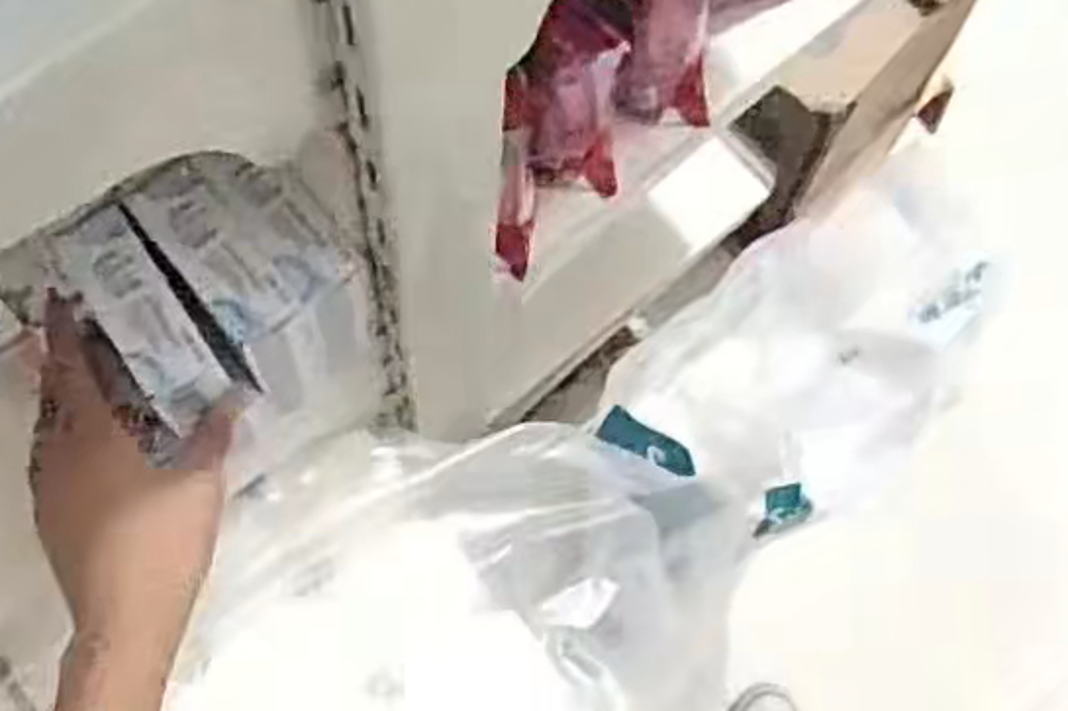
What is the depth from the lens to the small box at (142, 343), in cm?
54.7
